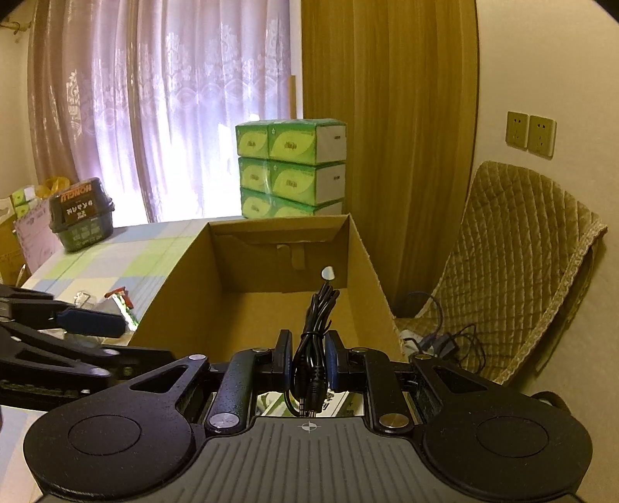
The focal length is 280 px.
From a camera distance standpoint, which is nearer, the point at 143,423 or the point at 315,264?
the point at 143,423

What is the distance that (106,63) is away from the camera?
1.007 meters

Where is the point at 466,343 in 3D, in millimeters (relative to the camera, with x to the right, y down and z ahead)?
(403, 192, 643)

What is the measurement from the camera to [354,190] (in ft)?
2.453

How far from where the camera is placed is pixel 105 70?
102.9 centimetres

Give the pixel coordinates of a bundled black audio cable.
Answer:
(317, 321)

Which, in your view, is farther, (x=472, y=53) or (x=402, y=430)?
(x=472, y=53)

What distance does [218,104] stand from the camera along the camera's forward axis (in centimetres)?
129.5

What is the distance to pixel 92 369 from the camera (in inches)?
3.57

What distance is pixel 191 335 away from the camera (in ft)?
1.045

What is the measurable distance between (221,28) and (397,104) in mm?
1143

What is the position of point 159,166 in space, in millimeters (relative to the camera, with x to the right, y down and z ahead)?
(-837, -569, 1408)

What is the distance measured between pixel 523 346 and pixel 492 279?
0.191 metres

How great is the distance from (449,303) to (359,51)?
0.724 metres

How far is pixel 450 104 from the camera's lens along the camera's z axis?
2.064 ft

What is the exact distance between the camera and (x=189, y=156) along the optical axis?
1.434 metres

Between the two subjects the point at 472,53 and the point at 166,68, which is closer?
the point at 472,53

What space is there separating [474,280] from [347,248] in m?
0.439
